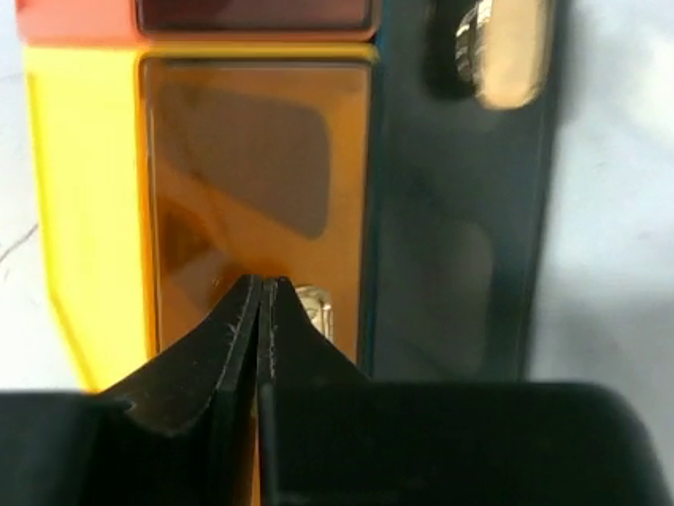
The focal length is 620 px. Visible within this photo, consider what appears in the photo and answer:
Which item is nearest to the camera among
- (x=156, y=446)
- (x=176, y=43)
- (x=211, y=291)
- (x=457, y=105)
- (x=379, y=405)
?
(x=379, y=405)

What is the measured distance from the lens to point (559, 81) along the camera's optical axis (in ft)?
0.730

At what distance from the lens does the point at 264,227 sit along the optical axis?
168 millimetres

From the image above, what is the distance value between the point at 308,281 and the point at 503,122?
8.8 cm

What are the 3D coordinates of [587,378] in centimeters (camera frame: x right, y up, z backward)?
(9.0, -4.5, -23.2)

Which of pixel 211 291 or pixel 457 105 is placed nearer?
pixel 211 291

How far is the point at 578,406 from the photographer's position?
0.114 feet

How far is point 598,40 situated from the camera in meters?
0.208

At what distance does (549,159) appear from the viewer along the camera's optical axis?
231 millimetres

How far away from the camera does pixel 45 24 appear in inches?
9.73

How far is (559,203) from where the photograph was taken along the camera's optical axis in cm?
23.1

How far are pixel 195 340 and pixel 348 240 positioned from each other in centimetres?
8.9

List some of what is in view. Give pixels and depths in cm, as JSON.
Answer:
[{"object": "yellow drawer", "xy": [252, 181], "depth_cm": 16.2}]

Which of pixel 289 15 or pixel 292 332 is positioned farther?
pixel 289 15

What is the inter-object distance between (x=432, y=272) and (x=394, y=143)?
50mm

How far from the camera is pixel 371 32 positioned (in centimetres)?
16.9

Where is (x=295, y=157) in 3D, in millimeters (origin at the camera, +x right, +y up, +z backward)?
(-11, 26, -167)
